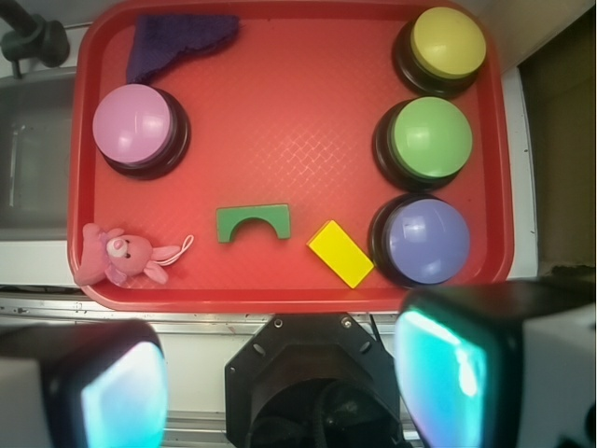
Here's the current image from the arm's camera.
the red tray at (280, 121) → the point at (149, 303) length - 19.9 centimetres
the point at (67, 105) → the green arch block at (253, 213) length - 21.6 centimetres
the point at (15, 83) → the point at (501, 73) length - 49.5 centimetres
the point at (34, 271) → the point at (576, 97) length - 52.5 centimetres
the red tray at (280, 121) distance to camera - 28.5 centimetres
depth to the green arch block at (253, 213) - 24.8 centimetres
